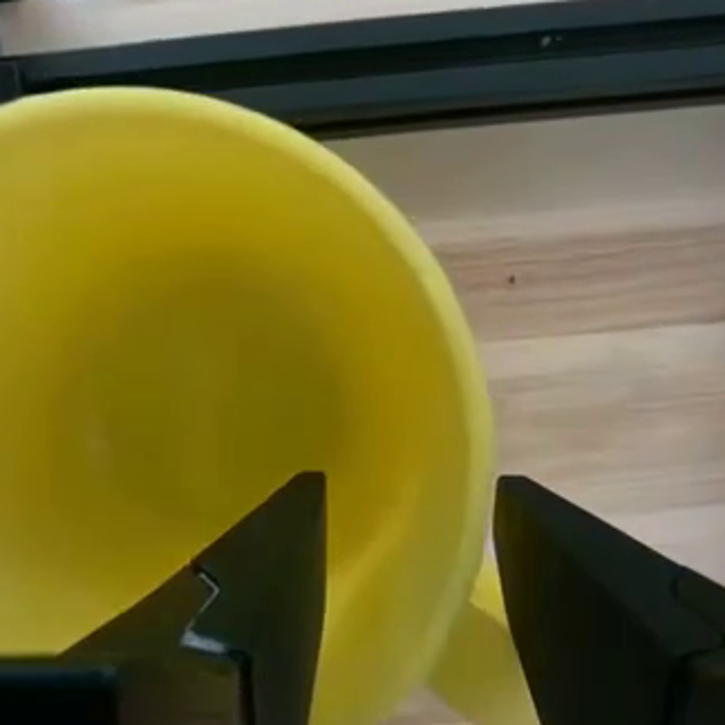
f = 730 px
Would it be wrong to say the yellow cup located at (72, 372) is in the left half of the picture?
No.
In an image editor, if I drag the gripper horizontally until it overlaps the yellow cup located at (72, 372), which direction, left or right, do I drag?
Left.
